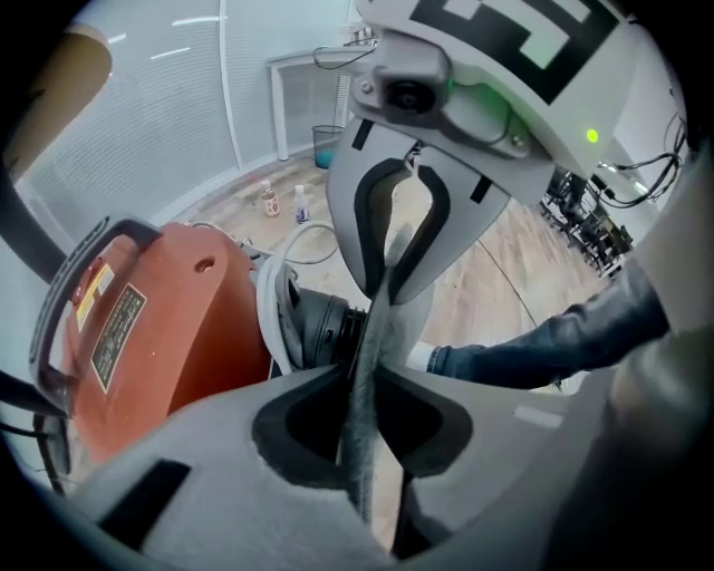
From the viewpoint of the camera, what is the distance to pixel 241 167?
34.60 inches

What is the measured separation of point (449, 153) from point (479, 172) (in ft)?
0.06

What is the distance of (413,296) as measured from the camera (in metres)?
0.11

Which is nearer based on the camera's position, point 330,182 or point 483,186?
point 483,186

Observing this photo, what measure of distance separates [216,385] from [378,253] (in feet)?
0.39

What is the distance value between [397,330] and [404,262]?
0.06m

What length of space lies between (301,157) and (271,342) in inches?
59.10

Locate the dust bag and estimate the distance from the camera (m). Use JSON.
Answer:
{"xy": [367, 390], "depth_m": 0.090}

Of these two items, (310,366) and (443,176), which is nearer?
(443,176)

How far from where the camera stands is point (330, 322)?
0.348 ft

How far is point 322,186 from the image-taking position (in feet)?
2.98

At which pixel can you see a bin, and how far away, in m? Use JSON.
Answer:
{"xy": [327, 146], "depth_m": 0.941}

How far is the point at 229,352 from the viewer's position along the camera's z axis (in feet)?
0.22

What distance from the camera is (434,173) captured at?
71 millimetres

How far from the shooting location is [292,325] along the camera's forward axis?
0.310 feet

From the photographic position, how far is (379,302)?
0.11 metres

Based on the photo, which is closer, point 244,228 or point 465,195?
point 465,195

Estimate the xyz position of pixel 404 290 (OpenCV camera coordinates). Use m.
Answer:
(0.032, 0.006, 0.110)

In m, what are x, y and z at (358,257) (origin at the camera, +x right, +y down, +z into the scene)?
(0.001, -0.016, 0.110)
